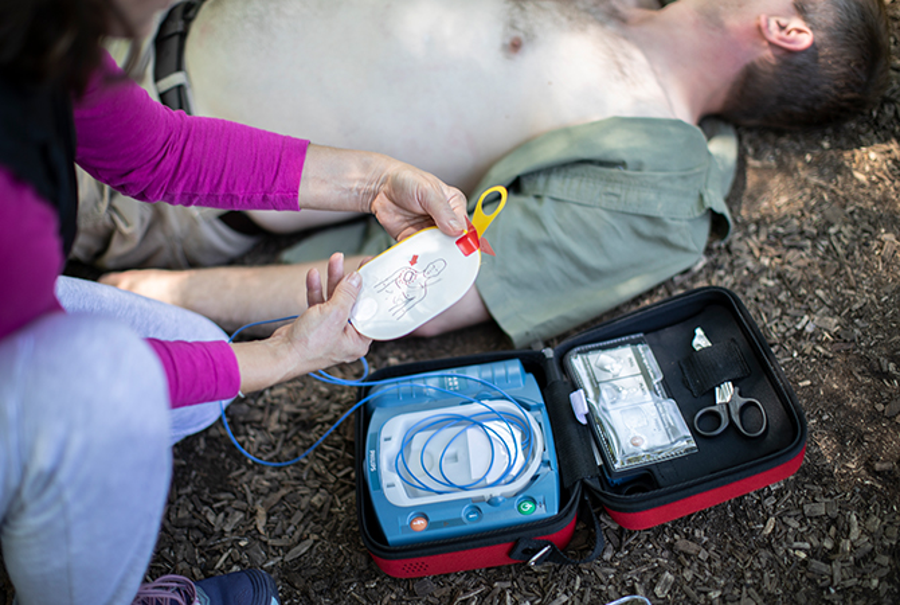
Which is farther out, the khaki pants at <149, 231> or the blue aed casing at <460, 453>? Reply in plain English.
Ranking the khaki pants at <149, 231> and the blue aed casing at <460, 453> by depth, the farther comes out as the khaki pants.
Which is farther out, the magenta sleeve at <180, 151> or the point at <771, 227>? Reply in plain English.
Ranking the magenta sleeve at <180, 151> and the point at <771, 227> by depth, the farther comes out as the point at <771, 227>.
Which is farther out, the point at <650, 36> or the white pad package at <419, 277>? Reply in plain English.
Ranking the point at <650, 36> and the white pad package at <419, 277> by depth, the farther comes out as the point at <650, 36>.
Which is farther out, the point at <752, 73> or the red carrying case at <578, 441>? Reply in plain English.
Ranking the point at <752, 73> and the red carrying case at <578, 441> by depth, the farther comes out as the point at <752, 73>.
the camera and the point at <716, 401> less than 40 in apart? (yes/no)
Yes
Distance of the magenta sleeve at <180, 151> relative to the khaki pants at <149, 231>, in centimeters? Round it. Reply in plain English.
distance from the khaki pants at <149, 231> to the magenta sleeve at <180, 151> is roughly 30 cm
